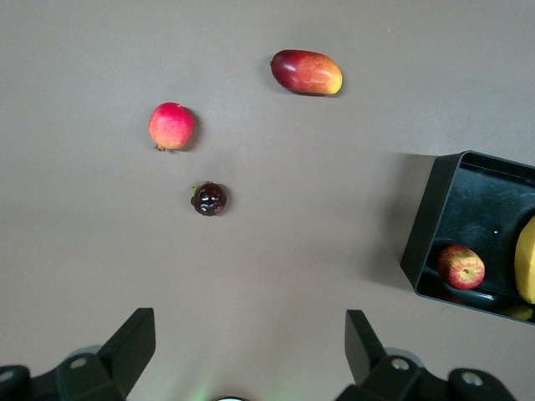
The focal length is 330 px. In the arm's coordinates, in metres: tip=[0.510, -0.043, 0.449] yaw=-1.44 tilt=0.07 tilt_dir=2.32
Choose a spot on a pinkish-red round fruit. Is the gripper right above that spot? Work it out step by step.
Pinkish-red round fruit: at (170, 125)
Spot straight below the gripper: (278, 205)
Offset right in the image: about -0.172 m
Offset up in the image: about 0.146 m
Image right, in the arm's axes = (cos(yaw), sin(yaw)) = (cos(-1.44), sin(-1.44)) = (0.130, -0.991)
Image up, in the arm's axes = (-sin(yaw), cos(yaw)) = (0.991, 0.130)
Move = offset right * image right + offset up * image up = -0.172 * (0.130, -0.991) + 0.146 * (0.991, 0.130) = (0.122, 0.189) m
Target = tip + move = (0.510, -0.043) + (0.122, 0.189) = (0.632, 0.146) m
Length of the move = sqrt(0.122^2 + 0.189^2) = 0.225 m
Lined up (within 0.02 m)? 0.225 >= 0.02, so no
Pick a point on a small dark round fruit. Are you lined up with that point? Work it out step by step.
Small dark round fruit: at (209, 199)
Spot straight below the gripper: (278, 205)
Offset right in the image: about -0.120 m
Offset up in the image: about 0.020 m
Image right, in the arm's axes = (cos(yaw), sin(yaw)) = (cos(-1.44), sin(-1.44)) = (0.130, -0.991)
Image up, in the arm's axes = (-sin(yaw), cos(yaw)) = (0.991, 0.130)
Move = offset right * image right + offset up * image up = -0.120 * (0.130, -0.991) + 0.020 * (0.991, 0.130) = (0.004, 0.122) m
Target = tip + move = (0.510, -0.043) + (0.004, 0.122) = (0.514, 0.079) m
Length of the move = sqrt(0.004^2 + 0.122^2) = 0.122 m
Lined up (within 0.02 m)? 0.122 >= 0.02, so no
